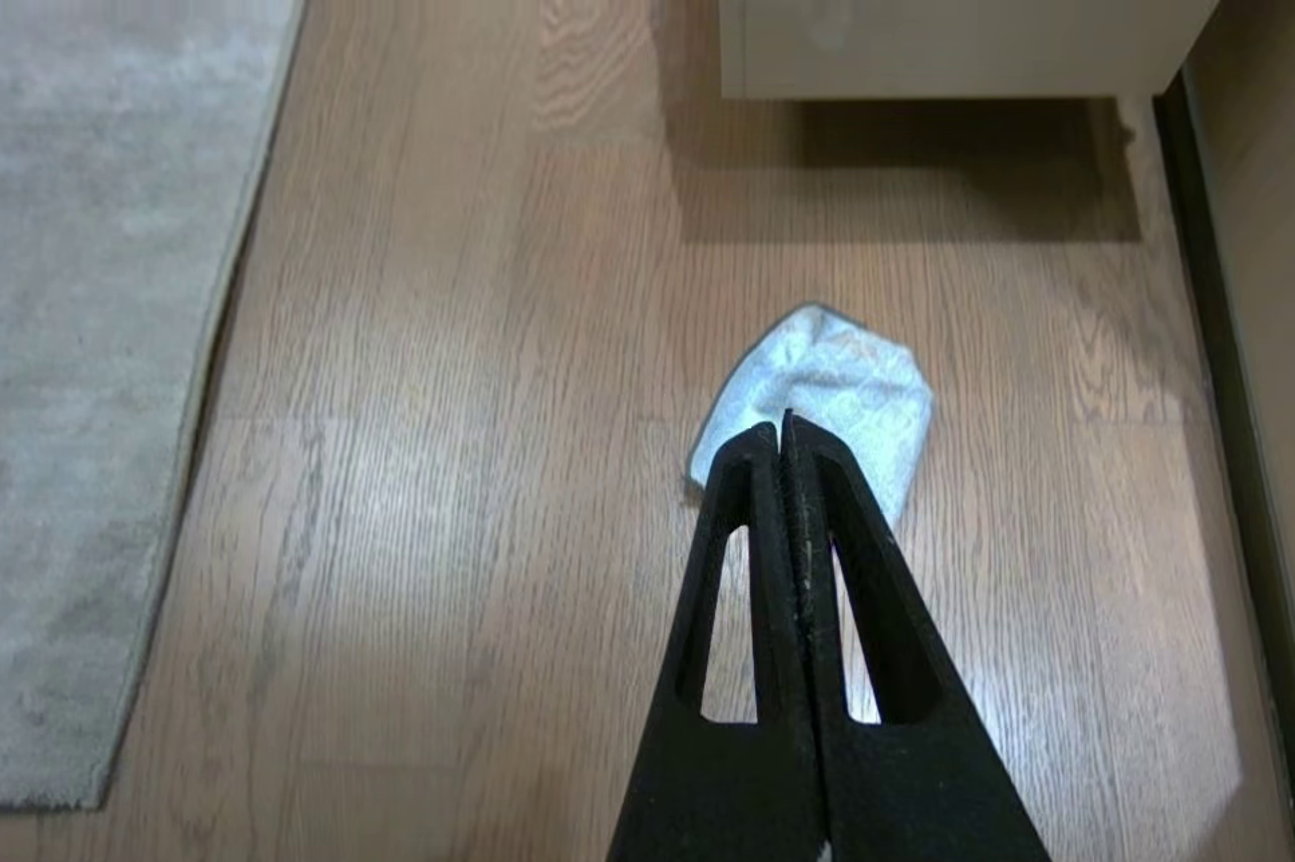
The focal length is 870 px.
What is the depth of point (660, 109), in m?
0.89
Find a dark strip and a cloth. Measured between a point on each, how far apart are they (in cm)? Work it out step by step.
Dark strip: pixel (1252, 510), depth ≈ 68.2 cm
Cloth: pixel (824, 370), depth ≈ 73.1 cm
Difference in the image plane ≈ 35.8 cm
Depth difference = 73.1 - 68.2 = 4.9 cm
Straight-line distance = sqrt(difference in the image plane^2 + depth difference^2) = sqrt(35.8^2 + 4.9^2) = 36.1 cm
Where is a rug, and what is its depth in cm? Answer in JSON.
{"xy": [62, 122], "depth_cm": 89.4}
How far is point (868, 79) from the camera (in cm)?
72.4
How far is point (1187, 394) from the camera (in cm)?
75.6
